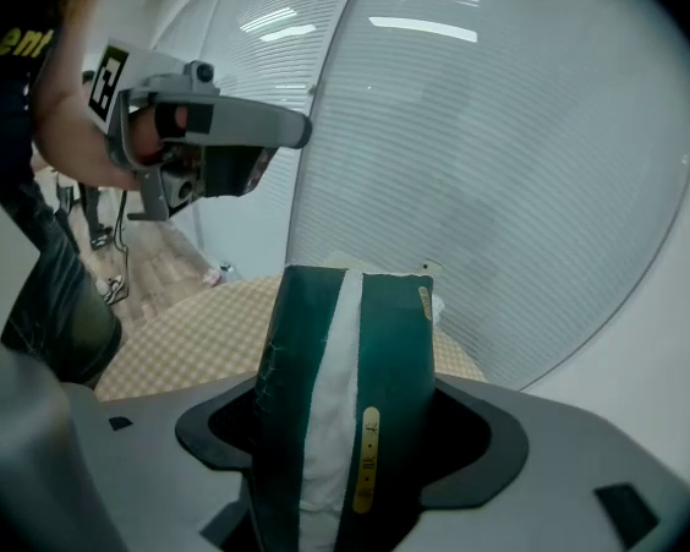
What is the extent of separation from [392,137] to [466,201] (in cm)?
25.2

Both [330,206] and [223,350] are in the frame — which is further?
[330,206]

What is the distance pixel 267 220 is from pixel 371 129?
55.8 cm

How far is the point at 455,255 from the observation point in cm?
46.7

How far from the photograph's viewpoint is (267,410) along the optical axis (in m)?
0.065

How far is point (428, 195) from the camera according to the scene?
43.9 centimetres

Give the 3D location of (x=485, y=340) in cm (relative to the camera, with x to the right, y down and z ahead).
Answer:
(45.4, 20.8, 49.5)

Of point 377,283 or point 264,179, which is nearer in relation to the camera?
point 377,283

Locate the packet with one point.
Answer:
[348, 383]

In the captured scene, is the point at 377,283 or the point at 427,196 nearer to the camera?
the point at 377,283

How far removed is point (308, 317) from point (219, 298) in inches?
13.78

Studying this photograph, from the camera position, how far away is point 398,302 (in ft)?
0.300

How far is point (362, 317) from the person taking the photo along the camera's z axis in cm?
8.7

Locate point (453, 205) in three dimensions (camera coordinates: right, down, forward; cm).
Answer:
(27.7, -18.3, 41.9)

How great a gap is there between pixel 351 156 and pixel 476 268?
47.5 centimetres

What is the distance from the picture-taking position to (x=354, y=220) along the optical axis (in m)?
0.574

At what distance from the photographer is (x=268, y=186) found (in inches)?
27.39

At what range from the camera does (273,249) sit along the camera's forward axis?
80.3 cm
